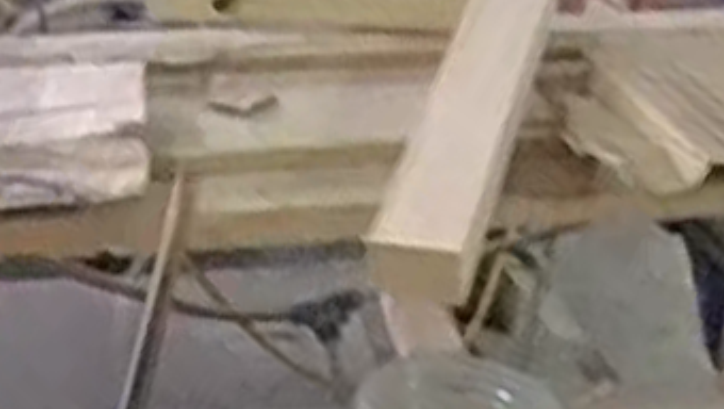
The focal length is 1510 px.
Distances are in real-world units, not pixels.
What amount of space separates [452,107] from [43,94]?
0.846 ft

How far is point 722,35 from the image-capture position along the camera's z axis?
1103 mm

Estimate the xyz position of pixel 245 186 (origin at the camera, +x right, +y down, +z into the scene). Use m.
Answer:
(-0.067, -0.010, 0.867)

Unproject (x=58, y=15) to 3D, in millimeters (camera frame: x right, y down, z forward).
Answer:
(-314, -195, 1542)

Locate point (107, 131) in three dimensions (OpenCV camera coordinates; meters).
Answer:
(-0.150, -0.043, 0.883)

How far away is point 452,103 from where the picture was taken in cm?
91.5

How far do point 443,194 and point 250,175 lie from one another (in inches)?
5.05

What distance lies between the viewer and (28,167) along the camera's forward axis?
2.768 feet

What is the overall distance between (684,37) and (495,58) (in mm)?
183

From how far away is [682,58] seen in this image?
1051mm

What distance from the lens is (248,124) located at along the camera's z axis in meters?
0.979

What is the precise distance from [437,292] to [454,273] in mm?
22

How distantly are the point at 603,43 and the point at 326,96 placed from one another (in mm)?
205

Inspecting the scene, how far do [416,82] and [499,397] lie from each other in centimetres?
24.7

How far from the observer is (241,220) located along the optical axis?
84.2cm

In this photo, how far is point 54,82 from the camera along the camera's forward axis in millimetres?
960

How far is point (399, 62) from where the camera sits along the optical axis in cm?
107.8

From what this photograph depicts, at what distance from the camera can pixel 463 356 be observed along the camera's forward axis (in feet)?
2.876
